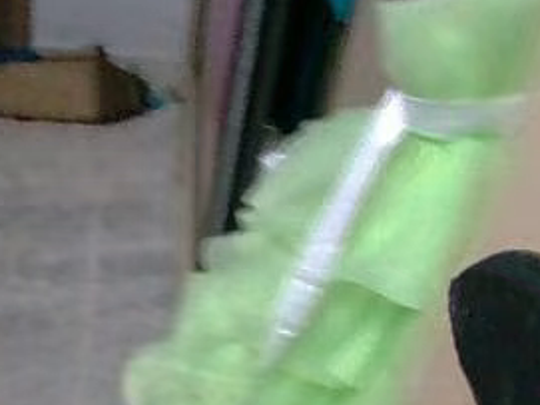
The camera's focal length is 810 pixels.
how far pixel <495, 324> from pixel <264, 284>
Answer in cm. Format: JSON
Answer:
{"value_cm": 62.4}
Guess how far pixel <359, 216> is from the lens. Answer in cm. Format: JSON
Answer:
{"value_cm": 67.2}
Pixel <56, 402> vs pixel <361, 310>: is the first one farther from the camera? Format: JSON
Answer:
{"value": true}
